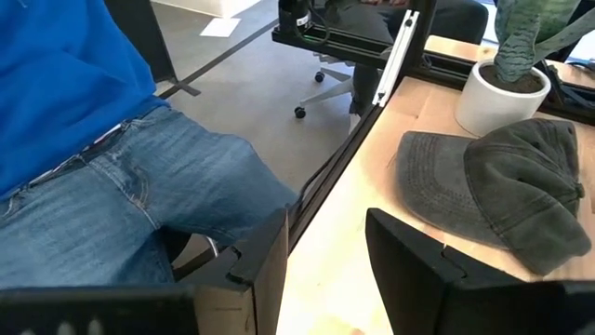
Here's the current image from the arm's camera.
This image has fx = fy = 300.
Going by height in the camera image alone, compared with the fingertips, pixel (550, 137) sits higher.
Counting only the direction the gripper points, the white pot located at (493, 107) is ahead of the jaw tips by 29.7 cm.
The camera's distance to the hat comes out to 30.9 cm.
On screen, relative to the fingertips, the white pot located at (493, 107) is higher.
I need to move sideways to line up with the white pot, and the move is 23.7 cm to the right.
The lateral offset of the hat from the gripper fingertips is 18.3 cm to the right.
